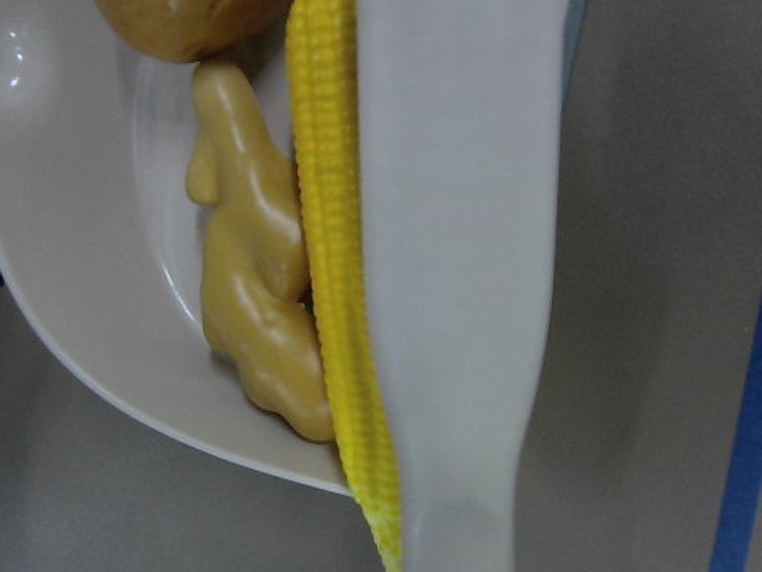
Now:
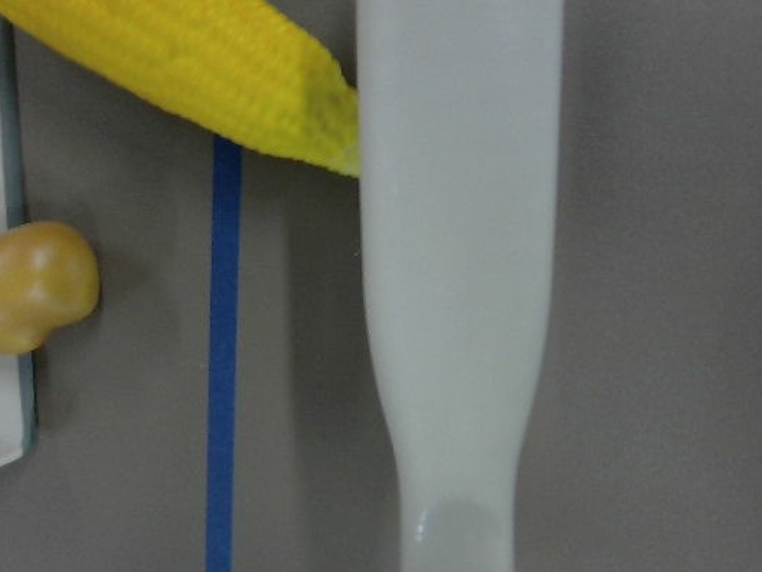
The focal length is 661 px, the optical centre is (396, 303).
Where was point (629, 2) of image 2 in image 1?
out of view
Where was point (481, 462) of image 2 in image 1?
moved
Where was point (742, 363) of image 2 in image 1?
out of view
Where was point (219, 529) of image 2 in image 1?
[736, 523]
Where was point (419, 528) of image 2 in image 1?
moved
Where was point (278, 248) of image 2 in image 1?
out of view
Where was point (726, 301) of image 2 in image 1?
out of view
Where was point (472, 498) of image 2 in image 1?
moved
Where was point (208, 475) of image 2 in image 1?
[733, 458]
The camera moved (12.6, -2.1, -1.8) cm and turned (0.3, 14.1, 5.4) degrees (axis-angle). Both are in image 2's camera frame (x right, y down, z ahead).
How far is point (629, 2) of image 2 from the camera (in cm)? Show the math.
In image 1: out of view, so can't triangulate
Depth by eye ≈ 21.3 cm
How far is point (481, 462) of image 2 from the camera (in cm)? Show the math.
In image 1: it moved, so can't triangulate
Depth by eye ≈ 11.6 cm
